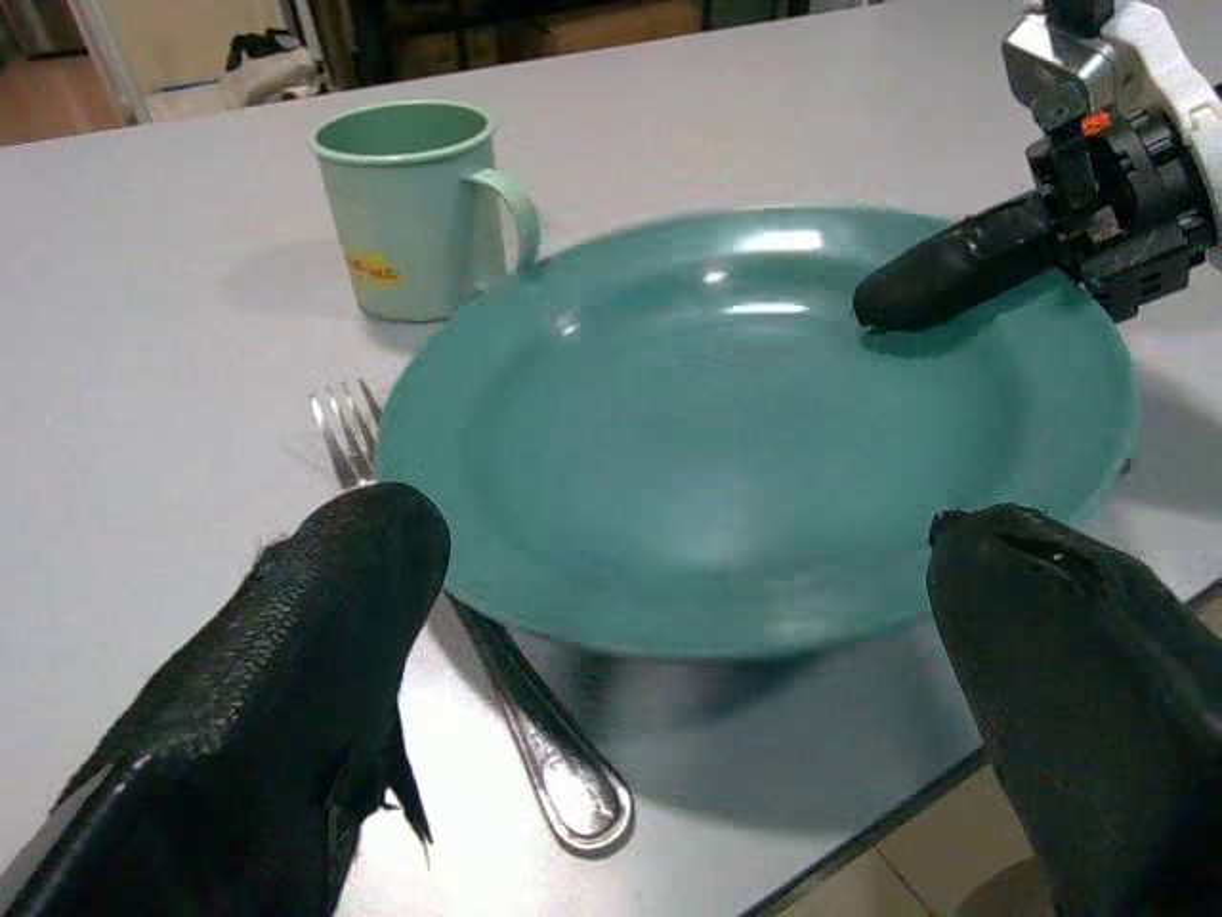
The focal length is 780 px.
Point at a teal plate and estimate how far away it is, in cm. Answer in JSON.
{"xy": [669, 449], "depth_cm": 26.5}
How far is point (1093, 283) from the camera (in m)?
0.247
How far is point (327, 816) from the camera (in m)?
0.067
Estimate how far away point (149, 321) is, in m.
0.381
